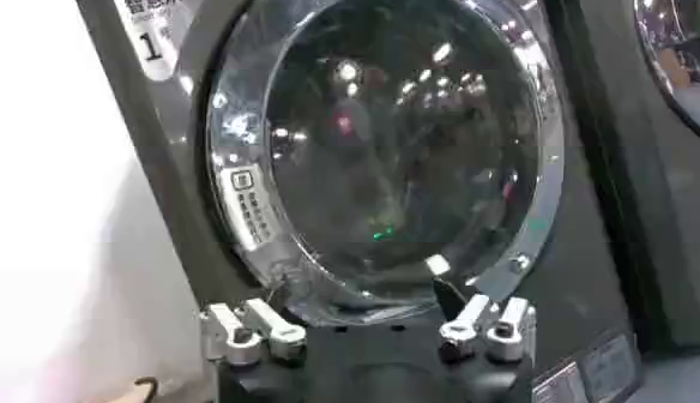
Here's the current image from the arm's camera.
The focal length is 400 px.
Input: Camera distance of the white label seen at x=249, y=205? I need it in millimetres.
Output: around 488 millimetres
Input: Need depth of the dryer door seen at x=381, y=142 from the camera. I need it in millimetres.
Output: around 605 millimetres
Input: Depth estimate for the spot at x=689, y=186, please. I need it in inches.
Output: around 25.4 inches
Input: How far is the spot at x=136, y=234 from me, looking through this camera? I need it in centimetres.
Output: around 110.6 centimetres
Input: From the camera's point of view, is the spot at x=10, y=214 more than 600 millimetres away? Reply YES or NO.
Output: YES
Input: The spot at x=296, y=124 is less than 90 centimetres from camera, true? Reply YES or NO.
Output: YES
